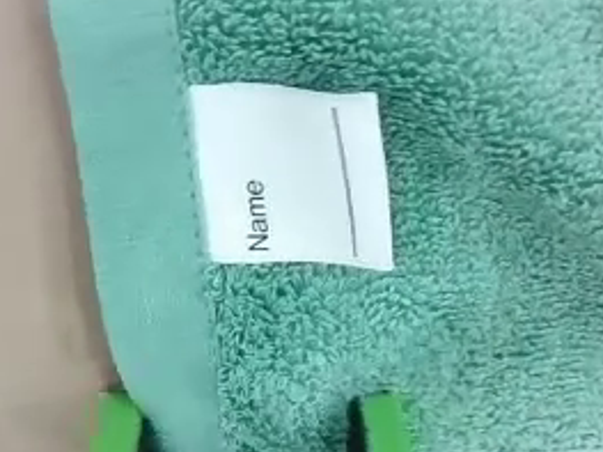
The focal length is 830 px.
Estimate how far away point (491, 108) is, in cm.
12.6
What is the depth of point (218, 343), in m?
0.139
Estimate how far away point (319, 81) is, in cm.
12.3
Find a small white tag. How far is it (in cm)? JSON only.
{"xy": [287, 177], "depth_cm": 12.8}
